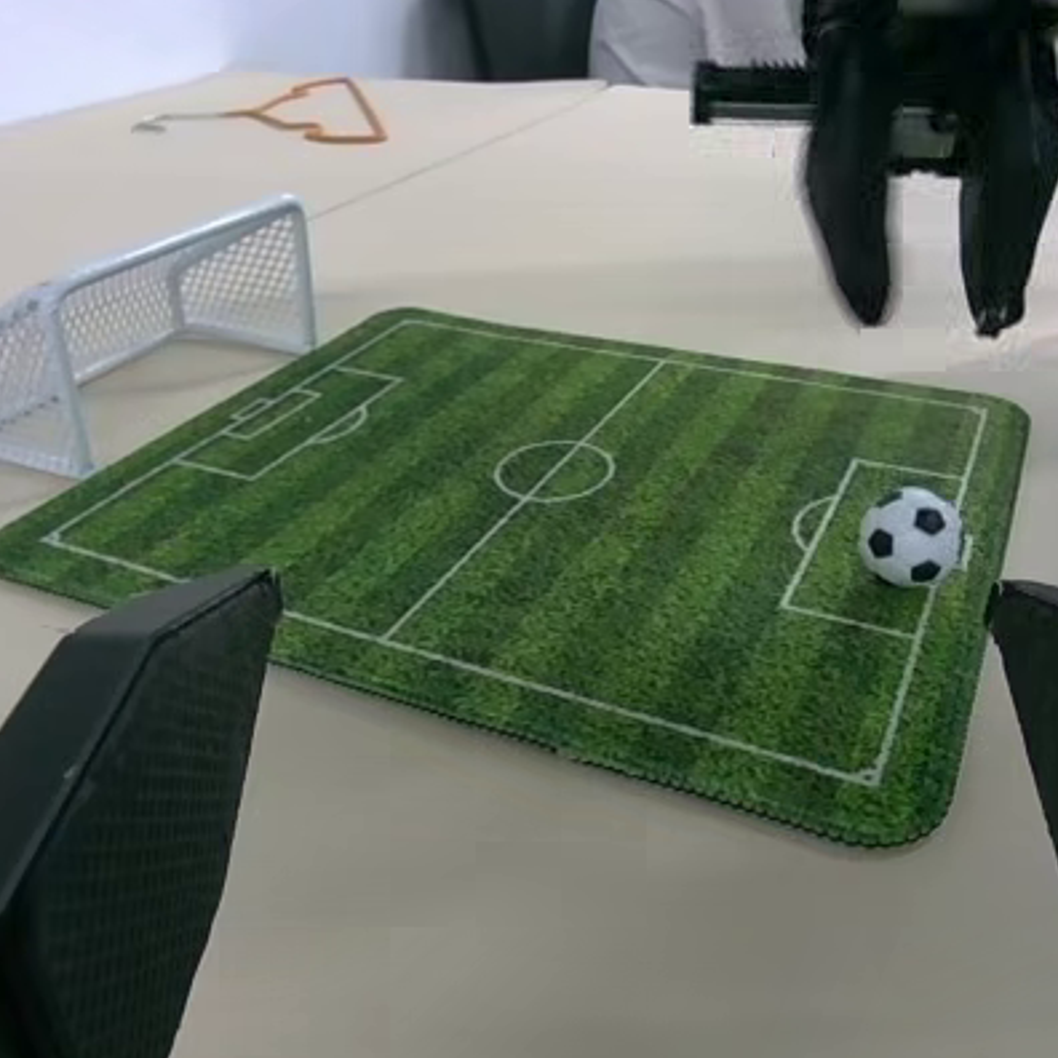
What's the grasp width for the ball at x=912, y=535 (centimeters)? about 2.3 cm
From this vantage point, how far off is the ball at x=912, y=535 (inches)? about 9.1 in
